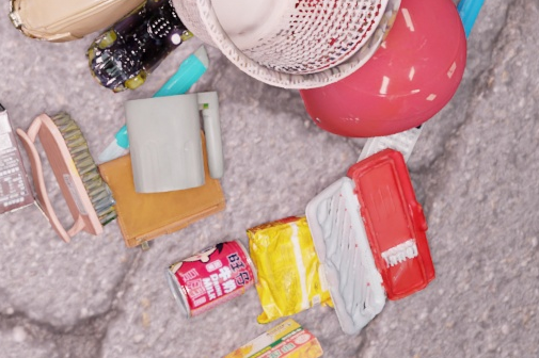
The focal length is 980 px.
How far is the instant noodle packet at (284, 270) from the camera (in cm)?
120.0
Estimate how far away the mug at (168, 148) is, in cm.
109.7
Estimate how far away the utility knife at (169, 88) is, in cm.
113.5
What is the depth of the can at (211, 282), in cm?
115.7
